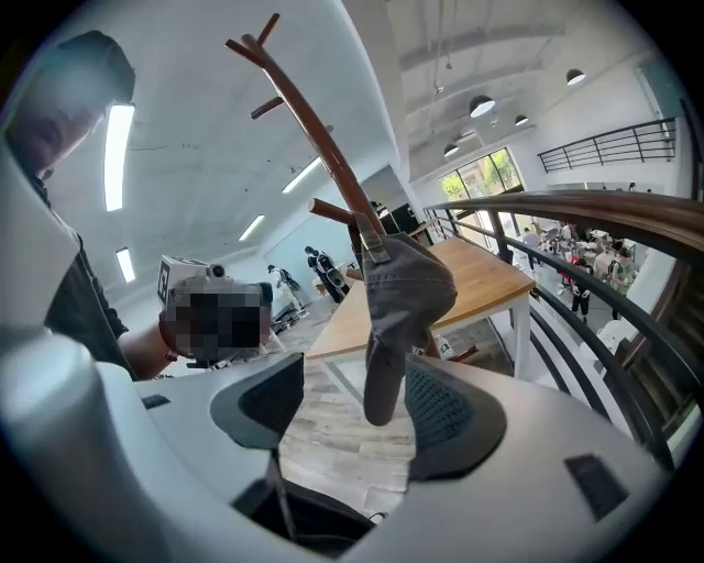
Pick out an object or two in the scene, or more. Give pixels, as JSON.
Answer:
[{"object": "cap", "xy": [402, 296]}]

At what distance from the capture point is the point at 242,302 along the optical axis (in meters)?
0.146

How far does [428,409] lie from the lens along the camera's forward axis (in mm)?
65

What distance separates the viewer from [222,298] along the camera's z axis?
0.140 meters

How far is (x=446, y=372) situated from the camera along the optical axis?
64mm

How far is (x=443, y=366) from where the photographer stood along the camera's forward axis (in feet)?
0.225

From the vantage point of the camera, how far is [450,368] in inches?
2.59
